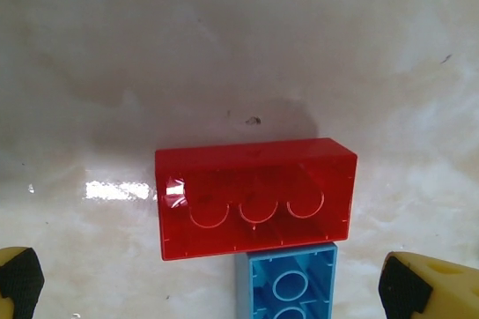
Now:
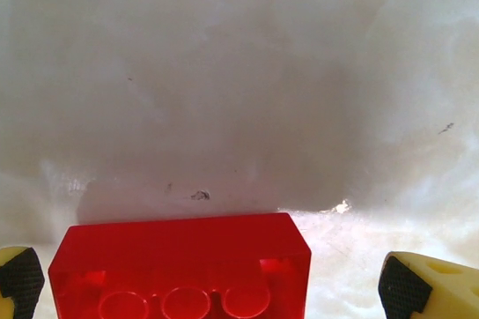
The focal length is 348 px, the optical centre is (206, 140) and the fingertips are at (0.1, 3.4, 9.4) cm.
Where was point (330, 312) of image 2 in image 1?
[359, 226]
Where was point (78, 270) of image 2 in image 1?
[173, 177]
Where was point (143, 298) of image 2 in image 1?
[223, 200]
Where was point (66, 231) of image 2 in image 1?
[153, 153]
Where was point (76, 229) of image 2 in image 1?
[160, 152]
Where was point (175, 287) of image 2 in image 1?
[248, 191]
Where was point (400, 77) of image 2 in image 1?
[407, 17]
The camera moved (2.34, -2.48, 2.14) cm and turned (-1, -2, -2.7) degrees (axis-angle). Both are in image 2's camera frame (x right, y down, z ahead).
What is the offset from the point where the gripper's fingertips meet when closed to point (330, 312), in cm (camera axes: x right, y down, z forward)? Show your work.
In image 1: (359, 226)
Lens distortion: small
Without the rotation = (359, 226) rotated by (1, 2, 2.7) degrees = (369, 228)
Shift in y = 228 - 312 = -84 px
Pixels from centre = 228 - 140 = 88 px
Depth = (focal length × move down - pixels from centre × move ahead) / shift = (348 × (-2.48) - 88 × 2.14) / (-84) = (-863.04 - 188.32) / (-84) = -1051.36 / (-84) = 12.5 cm
Right of the camera = (x - centre x) × depth / focal length = (330 - 206) × 12.5 / 348 = 4.5 cm
Down from the camera = (y - centre y) × depth / focal length = (312 - 140) × 12.5 / 348 = 6.2 cm
Offset = (right, down, depth) - fingertips = (4.5, 6.2, 12.5) - (0.1, 3.4, 9.4) = (4.4, 2.8, 3.1) cm
Is that point where the fingertips would close? no
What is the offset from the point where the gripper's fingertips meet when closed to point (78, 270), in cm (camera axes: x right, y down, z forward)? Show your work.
In image 1: (173, 177)
Lens distortion: small
Without the rotation = (173, 177) rotated by (1, 2, 2.7) degrees = (184, 169)
Shift in x = 184 - 78 = 106 px
Pixels from centre = 184 - 206 = -22 px
Depth = (focal length × move right - pixels from centre × move ahead) / shift = (348 × 2.34 - (-22) × 2.14) / 106 = (814.32 - (-47.08)) / 106 = 861.4 / 106 = 8.1 cm
Right of the camera = (x - centre x) × depth / focal length = (78 - 206) × 8.1 / 348 = -3.0 cm
Down from the camera = (y - centre y) × depth / focal length = (270 - 140) × 8.1 / 348 = 3.0 cm
Offset = (right, down, depth) - fingertips = (-3.0, 3.0, 8.1) - (0.1, 3.4, 9.4) = (-3.1, -0.4, -1.3) cm
Is that point where the fingertips would close? maybe
